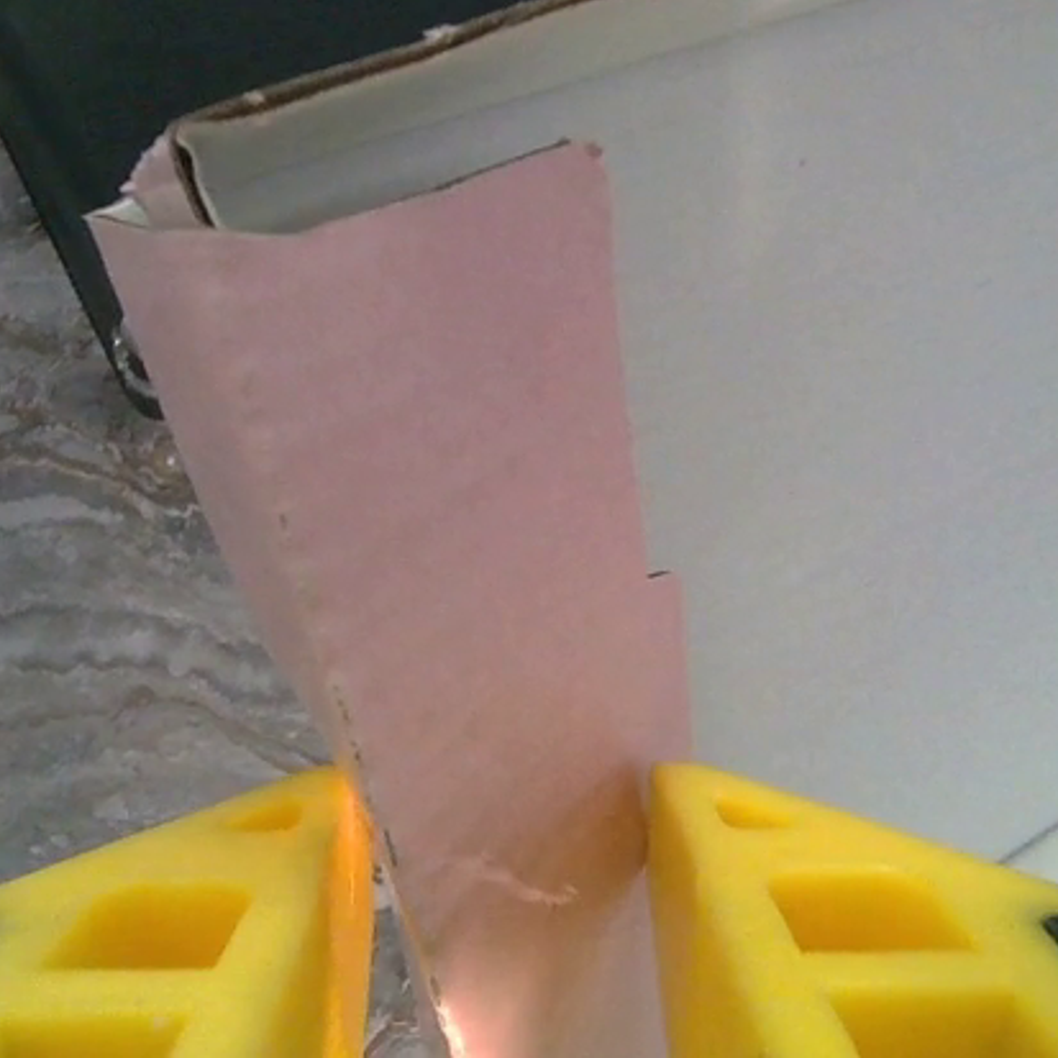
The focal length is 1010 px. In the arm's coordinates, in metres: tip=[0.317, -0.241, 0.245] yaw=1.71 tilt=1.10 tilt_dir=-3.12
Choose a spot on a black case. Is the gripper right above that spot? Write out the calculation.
Black case: at (98, 47)
Going straight down, the gripper lands at: (508, 823)
Error right in the image: about -0.125 m
Error up in the image: about 0.317 m
Image right, in the arm's axes = (cos(yaw), sin(yaw)) = (cos(1.71), sin(1.71)) = (-0.139, 0.990)
Image up, in the arm's axes = (-sin(yaw), cos(yaw)) = (-0.990, -0.139)
Move = error right * image right + error up * image up = -0.125 * (-0.139, 0.990) + 0.317 * (-0.990, -0.139) = (-0.296, -0.168) m
Goal = tip + move = (0.317, -0.241) + (-0.296, -0.168) = (0.021, -0.409) m
Distance to move = sqrt((-0.296)^2 + (-0.168)^2) = 0.340 m
Lined up (within 0.02 m)? 0.340 >= 0.02, so no
